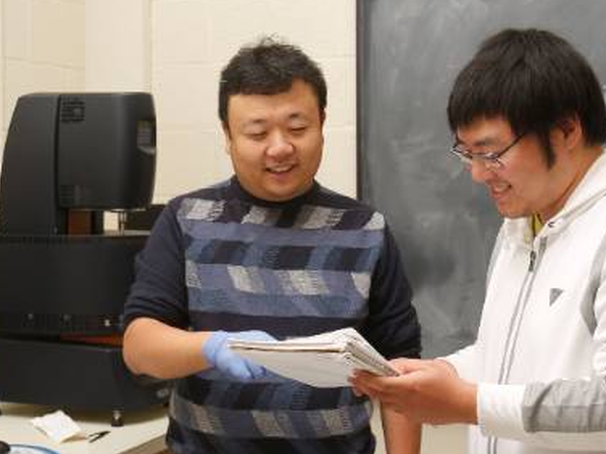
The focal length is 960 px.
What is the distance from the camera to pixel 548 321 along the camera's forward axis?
1.31 metres

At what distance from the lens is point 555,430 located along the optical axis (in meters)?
1.20

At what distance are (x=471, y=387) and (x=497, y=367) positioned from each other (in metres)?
0.14

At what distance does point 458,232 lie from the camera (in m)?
2.67

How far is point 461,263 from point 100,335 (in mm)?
1050

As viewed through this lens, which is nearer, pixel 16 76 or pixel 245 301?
pixel 245 301

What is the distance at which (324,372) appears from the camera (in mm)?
1367

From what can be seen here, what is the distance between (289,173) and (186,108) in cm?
138

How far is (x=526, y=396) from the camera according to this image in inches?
48.3

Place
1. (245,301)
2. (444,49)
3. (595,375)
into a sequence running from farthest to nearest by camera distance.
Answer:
1. (444,49)
2. (245,301)
3. (595,375)

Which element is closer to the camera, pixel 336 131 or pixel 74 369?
pixel 74 369

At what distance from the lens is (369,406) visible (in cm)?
172

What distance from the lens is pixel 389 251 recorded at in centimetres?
171

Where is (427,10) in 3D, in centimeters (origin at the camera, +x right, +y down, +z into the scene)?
(34, -59, 266)

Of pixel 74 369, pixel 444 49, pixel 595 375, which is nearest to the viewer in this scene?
pixel 595 375

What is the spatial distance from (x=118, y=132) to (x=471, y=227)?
103cm

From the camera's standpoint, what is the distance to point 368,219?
1710mm

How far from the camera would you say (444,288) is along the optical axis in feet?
8.84

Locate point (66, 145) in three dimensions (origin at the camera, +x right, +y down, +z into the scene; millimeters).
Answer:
(-539, -186, 2169)

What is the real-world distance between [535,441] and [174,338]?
597 mm

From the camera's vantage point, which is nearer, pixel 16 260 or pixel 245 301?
pixel 245 301

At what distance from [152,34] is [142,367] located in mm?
1622

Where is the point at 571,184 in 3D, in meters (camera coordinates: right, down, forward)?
(0.37, -0.06, 1.37)
